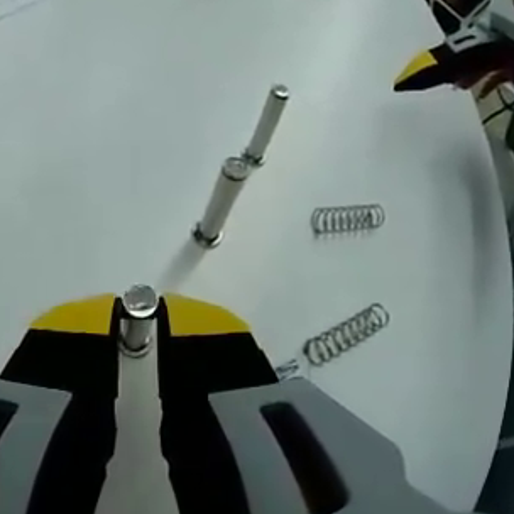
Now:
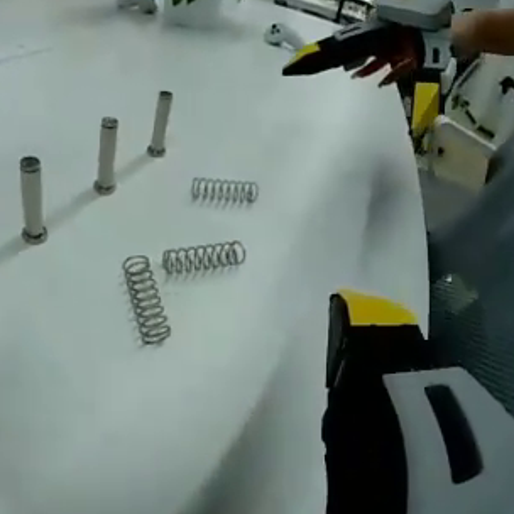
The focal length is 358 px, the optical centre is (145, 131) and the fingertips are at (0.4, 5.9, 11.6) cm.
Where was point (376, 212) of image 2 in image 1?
[479, 224]
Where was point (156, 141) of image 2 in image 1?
[256, 146]
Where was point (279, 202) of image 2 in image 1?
[403, 222]
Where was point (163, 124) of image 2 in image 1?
[269, 129]
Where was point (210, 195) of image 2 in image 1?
[334, 227]
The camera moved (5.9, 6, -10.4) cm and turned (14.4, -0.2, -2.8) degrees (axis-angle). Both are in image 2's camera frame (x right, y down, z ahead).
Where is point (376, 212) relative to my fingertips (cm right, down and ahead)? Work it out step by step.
Same point in image 1: (479, 224)
Lens distortion: too large to triangulate
Depth by eye ≈ 27.5 cm
Right of the camera ≈ 21.4 cm
Down from the camera ≈ 7.5 cm
From the fingertips = (right, down, depth) - fingertips = (21.4, 7.5, 27.5) - (0.4, 5.9, 11.6) = (21.0, 1.6, 15.9) cm
Is that point where the fingertips would close? no
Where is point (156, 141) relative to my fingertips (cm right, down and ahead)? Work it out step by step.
Same point in image 1: (256, 146)
Lens distortion: small
Without the rotation = (256, 146) rotated by (-14.4, 0.2, 2.8) degrees = (259, 245)
Disparity in y = 245 - 141 = 104 px
Pixels from centre = 245 - 131 = 114 px
Depth = (focal length · move down - pixels from centre · move ahead) / disparity = (358 · 6 - 114 · (-10.4)) / 104 = (2148 - (-1185.6)) / 104 = 3333.6 / 104 = 32.1 cm
Right of the camera = (x - centre x) · depth / focal length = (156 - 145) · 32.1 / 358 = 1.0 cm
Down from the camera = (y - centre y) · depth / focal length = (141 - 131) · 32.1 / 358 = 0.9 cm
From the fingertips = (right, down, depth) - fingertips = (1.0, 0.9, 32.1) - (0.4, 5.9, 11.6) = (0.6, -5.0, 20.5) cm
Is that point where the fingertips would close? no
